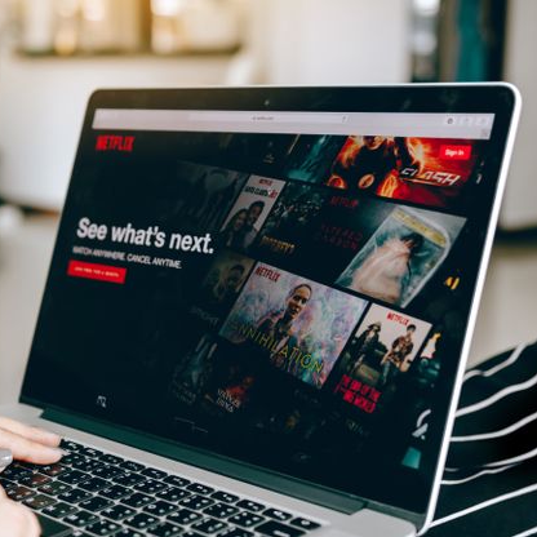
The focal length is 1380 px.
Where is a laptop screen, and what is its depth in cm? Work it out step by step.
Position in the image: (270, 283)
Opposite edges: (45, 291), (475, 283)
Size in the image = √((475 − 45)² + (291 − 283)²) = 430 px
Real size ≈ 30.6 cm
Depth = focal length × real size / size in the image = 1380 × 30.6 / 430 = 98.2 cm
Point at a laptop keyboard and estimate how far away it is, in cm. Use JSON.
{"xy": [147, 519], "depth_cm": 88.3}
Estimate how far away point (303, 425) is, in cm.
94.7
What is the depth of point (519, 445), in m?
1.147
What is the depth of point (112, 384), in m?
1.061
